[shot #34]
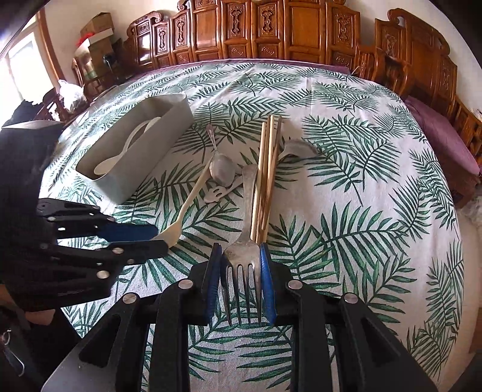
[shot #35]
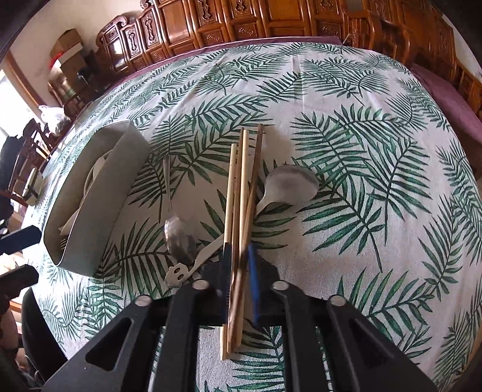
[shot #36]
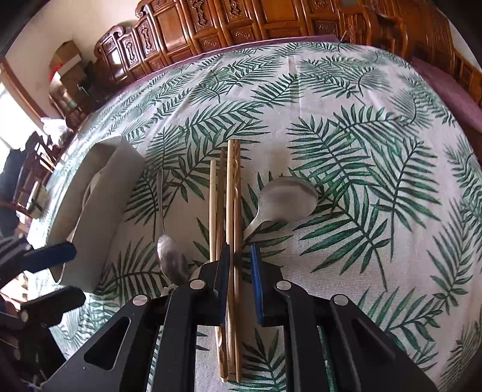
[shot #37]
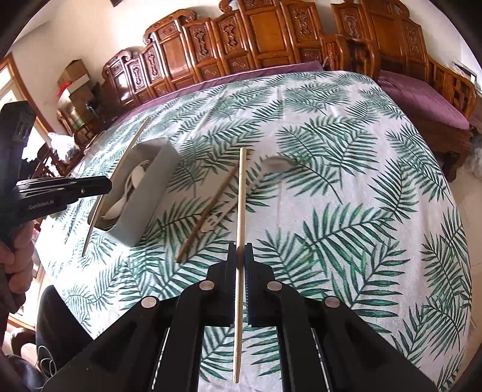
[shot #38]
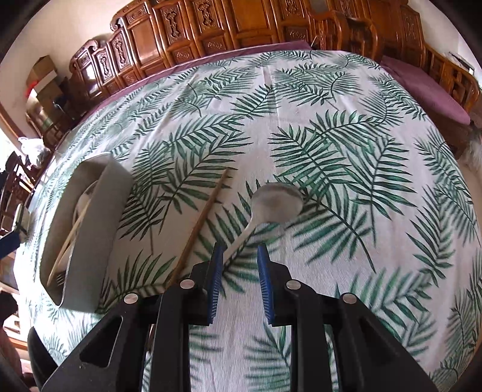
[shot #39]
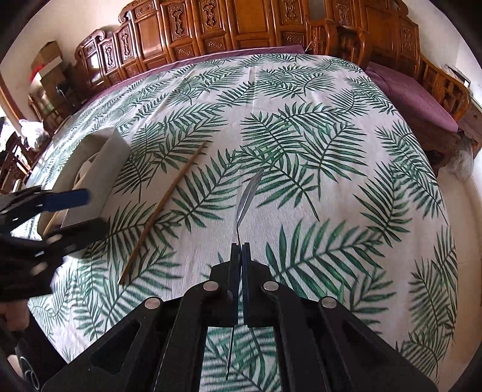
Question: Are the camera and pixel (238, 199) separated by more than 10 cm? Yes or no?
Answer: yes

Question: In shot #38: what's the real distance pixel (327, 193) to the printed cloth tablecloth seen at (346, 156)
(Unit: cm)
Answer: 5.4 cm

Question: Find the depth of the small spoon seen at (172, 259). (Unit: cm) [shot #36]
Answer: 13.9 cm

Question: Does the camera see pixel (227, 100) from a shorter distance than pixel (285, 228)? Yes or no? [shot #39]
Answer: no

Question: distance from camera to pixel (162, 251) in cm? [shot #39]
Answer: 17.1 cm

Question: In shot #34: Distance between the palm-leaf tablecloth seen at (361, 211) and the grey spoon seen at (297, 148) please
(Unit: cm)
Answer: 11.4 cm

